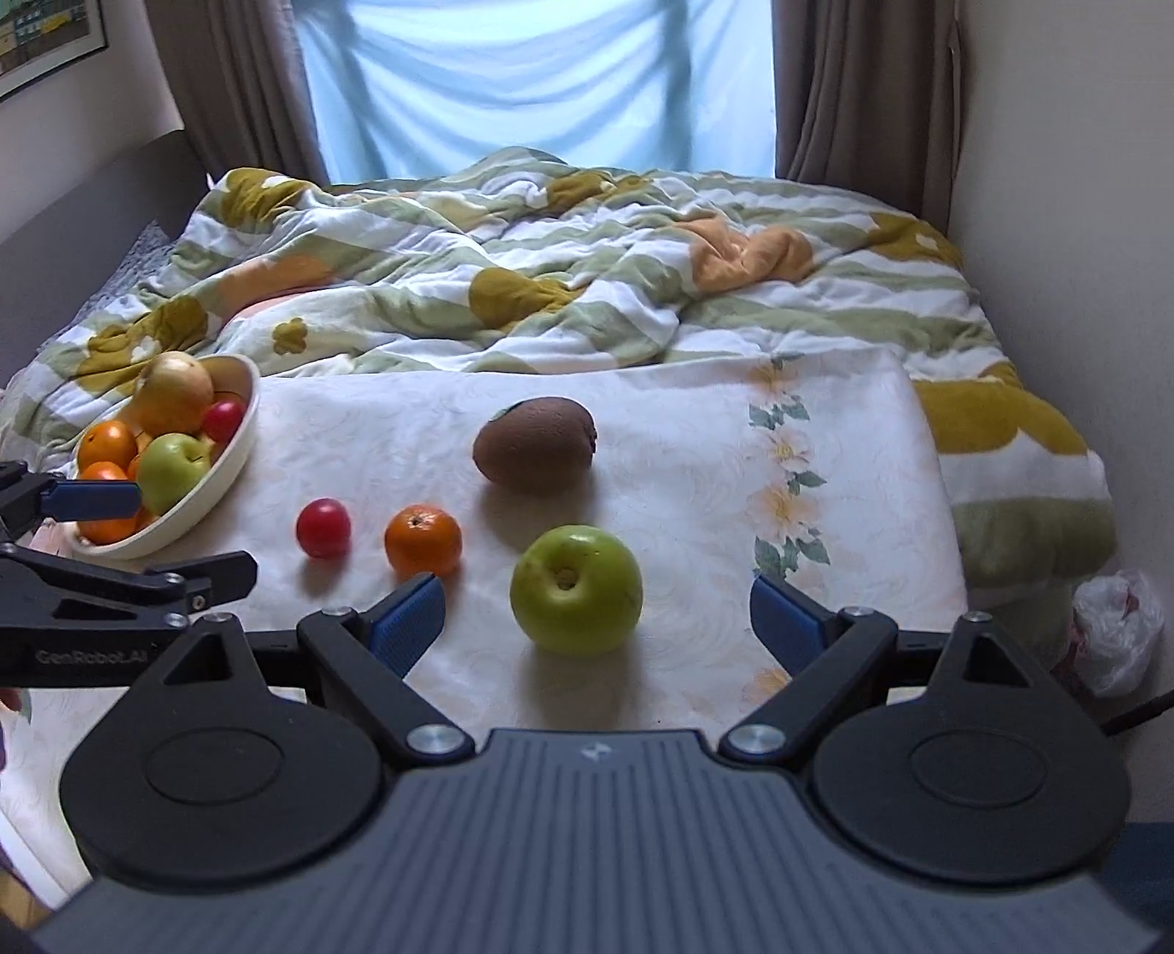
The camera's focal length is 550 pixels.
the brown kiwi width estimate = 63 millimeters
